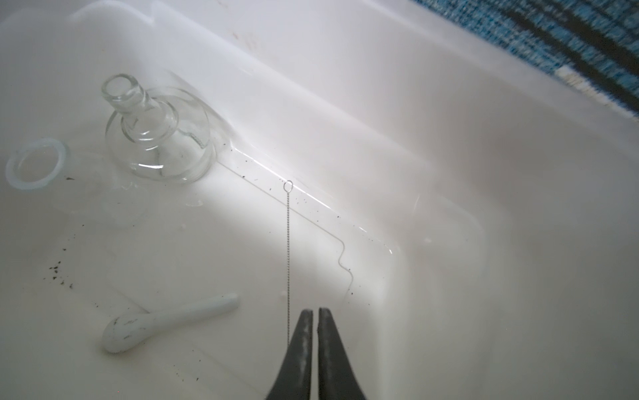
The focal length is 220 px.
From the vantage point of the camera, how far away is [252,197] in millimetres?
225

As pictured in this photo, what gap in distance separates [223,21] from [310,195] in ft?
0.491

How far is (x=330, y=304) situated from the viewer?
0.208 m

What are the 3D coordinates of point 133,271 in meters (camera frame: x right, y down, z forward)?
(-0.162, 0.062, 0.200)

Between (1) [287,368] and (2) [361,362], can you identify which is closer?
(1) [287,368]

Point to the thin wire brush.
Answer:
[288, 249]

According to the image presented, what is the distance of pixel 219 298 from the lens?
7.76 inches

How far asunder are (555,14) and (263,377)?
1.151ft

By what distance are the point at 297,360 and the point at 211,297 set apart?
0.526 feet

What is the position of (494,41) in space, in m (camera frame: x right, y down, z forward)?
(0.159, -0.130, 0.200)

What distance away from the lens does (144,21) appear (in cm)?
13.4

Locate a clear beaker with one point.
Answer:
(34, 167)

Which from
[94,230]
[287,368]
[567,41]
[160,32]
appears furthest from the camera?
[94,230]

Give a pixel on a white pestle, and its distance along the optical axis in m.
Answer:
(165, 320), 0.190 m

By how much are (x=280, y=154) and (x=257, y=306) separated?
13.1 centimetres

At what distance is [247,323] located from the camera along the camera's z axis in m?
0.195

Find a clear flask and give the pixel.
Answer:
[157,135]

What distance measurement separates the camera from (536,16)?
17.5cm

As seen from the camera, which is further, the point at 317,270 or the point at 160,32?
the point at 317,270

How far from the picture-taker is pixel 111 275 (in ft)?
0.652

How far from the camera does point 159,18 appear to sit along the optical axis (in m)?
0.127
